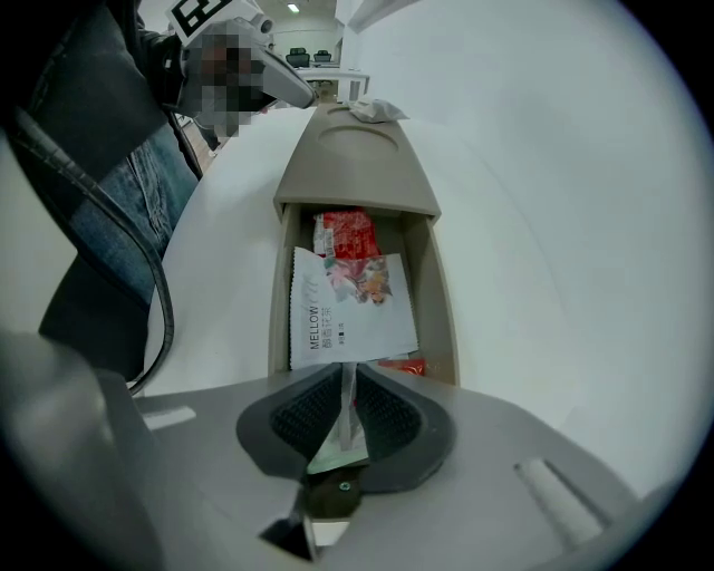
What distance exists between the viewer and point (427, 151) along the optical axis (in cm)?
27.9

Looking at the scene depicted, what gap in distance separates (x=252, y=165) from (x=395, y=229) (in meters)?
0.240

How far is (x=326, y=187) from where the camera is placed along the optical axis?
104mm

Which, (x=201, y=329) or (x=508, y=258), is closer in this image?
(x=201, y=329)

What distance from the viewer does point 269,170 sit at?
0.203 meters

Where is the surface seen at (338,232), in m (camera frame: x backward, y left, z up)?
(-0.143, 0.014, 0.044)

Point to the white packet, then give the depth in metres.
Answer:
(350, 311), 0.118 metres

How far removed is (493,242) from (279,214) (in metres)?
0.273

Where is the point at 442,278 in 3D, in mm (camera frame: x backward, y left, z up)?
(-104, -58, 3)

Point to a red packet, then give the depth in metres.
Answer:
(346, 234), 0.144 metres

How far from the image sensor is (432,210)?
108 millimetres

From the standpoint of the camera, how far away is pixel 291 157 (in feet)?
0.376

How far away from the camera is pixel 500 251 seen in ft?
0.645

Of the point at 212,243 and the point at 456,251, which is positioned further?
the point at 456,251

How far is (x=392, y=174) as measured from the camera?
4.71 inches

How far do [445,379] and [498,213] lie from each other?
30.5 centimetres

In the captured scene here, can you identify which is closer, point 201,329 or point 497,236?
point 201,329

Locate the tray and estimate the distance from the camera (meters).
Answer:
(358, 167), 0.118 meters

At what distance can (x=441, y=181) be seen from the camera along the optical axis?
0.238m

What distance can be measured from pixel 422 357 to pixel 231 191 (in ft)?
0.963
